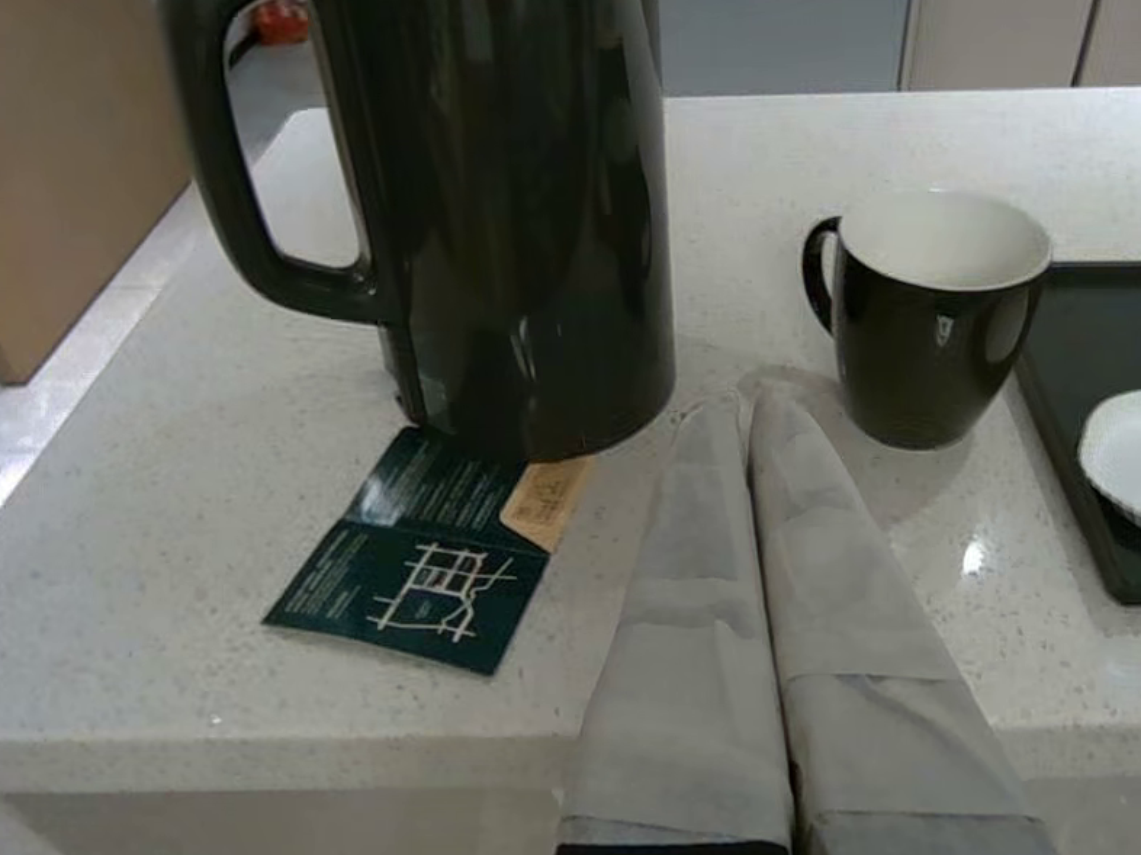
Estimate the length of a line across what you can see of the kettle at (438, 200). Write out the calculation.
True span ≈ 17.5 cm
Opposite edges: (210, 211), (664, 191)
Span in pixels = √((664 − 210)² + (211 − 191)²) = 454 px
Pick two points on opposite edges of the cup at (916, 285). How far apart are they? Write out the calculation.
True span ≈ 11.8 cm
Opposite edges: (870, 434), (946, 192)
Span in pixels = √((946 − 870)² + (434 − 192)²) = 254 px
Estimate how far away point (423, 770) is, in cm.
35.3
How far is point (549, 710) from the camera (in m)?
0.35
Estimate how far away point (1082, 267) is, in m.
0.55
